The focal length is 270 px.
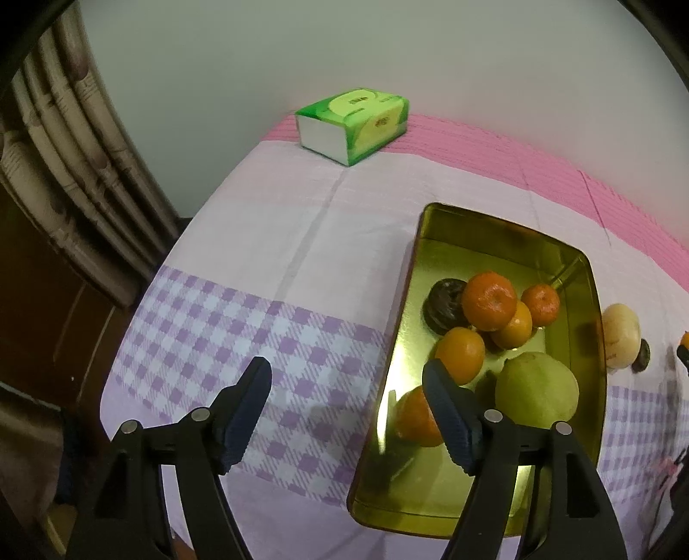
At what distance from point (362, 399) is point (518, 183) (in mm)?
332

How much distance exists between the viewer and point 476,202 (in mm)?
261

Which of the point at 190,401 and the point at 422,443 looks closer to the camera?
the point at 422,443

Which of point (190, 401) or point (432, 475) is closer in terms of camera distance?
point (432, 475)

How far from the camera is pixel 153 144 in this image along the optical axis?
56.0 centimetres

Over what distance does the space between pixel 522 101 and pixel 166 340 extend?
566 mm

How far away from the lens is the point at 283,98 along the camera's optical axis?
15.81 inches

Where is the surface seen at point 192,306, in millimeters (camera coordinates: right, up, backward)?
(-141, -14, -215)

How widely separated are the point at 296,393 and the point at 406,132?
1.219ft

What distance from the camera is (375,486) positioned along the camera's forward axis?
0.14 m

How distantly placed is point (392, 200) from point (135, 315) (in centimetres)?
29.9

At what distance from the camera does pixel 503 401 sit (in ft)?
0.42

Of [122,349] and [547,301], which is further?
[122,349]

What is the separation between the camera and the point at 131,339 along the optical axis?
20.0 centimetres

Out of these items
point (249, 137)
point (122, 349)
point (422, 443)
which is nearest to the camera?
point (422, 443)

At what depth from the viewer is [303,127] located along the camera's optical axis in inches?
11.54

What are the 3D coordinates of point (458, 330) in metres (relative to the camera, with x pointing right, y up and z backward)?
(0.075, -0.026, -0.163)

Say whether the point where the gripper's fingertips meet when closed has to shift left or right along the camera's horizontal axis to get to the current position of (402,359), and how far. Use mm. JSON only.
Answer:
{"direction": "right", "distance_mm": 41}

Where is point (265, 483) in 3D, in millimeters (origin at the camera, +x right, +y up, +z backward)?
(-56, -136, -144)

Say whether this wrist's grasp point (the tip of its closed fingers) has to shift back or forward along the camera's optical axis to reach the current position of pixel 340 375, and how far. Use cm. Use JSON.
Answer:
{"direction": "forward", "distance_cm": 5.0}

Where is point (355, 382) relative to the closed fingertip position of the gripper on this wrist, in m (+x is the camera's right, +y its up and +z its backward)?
(0.007, -0.029, -0.047)

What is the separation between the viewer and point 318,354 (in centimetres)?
18.9

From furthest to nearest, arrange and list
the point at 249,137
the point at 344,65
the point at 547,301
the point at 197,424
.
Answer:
the point at 249,137, the point at 344,65, the point at 547,301, the point at 197,424

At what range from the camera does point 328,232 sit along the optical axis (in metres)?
0.24

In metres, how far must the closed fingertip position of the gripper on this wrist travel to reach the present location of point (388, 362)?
0.03

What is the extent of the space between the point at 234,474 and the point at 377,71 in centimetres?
53.4

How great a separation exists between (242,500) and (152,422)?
0.338ft
